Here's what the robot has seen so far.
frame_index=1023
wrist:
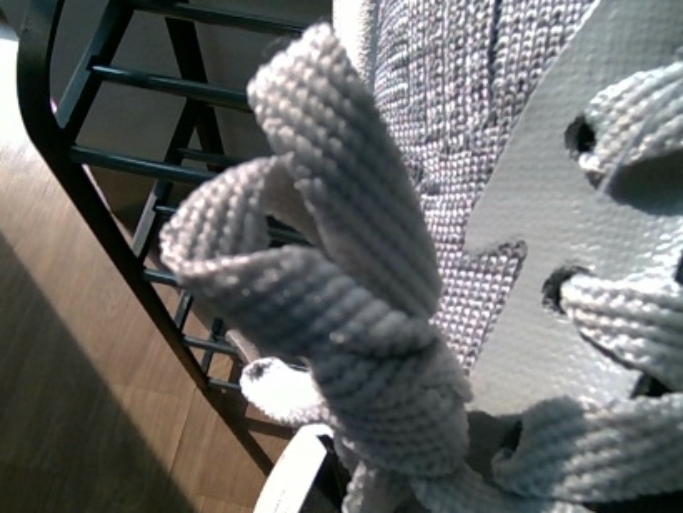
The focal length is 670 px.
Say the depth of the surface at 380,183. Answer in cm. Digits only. 6.6
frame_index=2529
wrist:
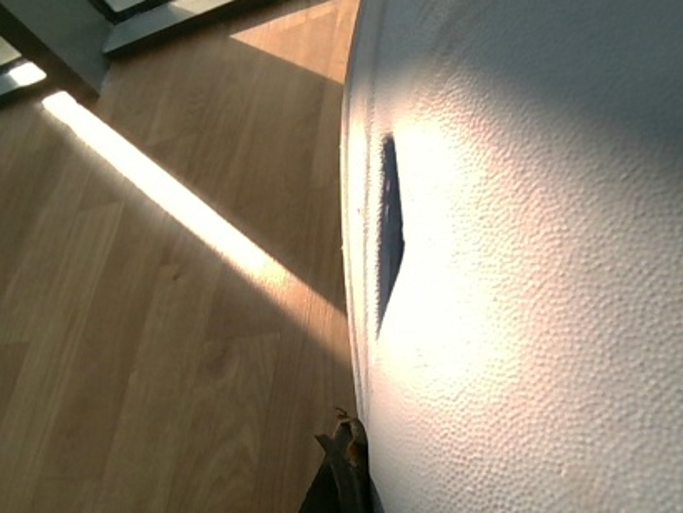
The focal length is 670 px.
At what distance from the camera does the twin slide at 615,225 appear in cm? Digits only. 6.3
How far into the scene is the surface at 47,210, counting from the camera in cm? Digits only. 111.9
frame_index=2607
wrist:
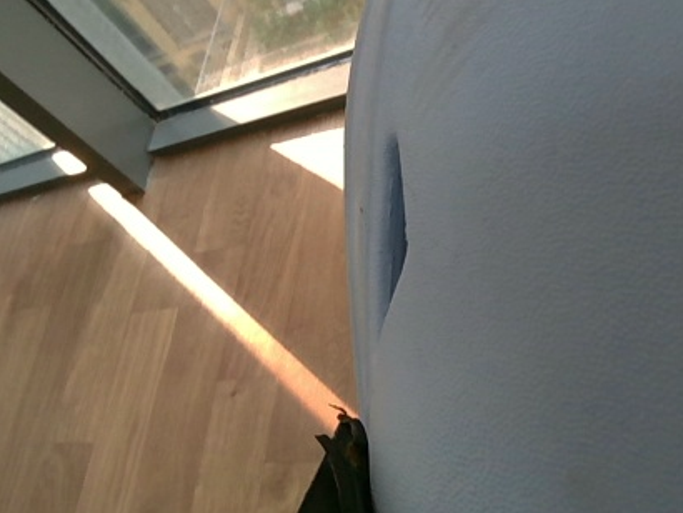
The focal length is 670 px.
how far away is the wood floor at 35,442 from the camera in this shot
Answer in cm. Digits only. 108.9
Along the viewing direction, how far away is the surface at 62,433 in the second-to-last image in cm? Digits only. 81.4
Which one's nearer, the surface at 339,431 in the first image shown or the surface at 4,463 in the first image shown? surface at 339,431 in the first image shown
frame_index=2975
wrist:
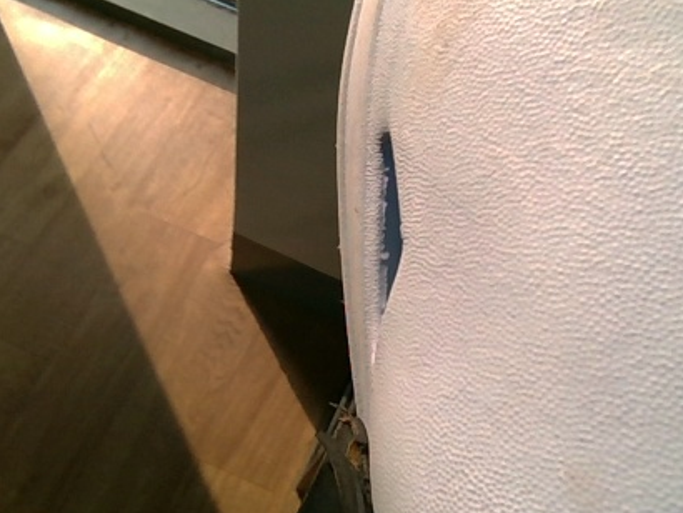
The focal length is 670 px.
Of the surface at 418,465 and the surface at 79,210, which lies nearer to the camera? surface at 418,465
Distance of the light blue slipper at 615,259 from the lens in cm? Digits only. 6.0
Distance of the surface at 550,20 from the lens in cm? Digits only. 6.9
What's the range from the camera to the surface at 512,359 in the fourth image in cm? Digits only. 6.4
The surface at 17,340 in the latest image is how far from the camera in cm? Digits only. 74.4
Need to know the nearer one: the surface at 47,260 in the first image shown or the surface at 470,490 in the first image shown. surface at 470,490 in the first image shown
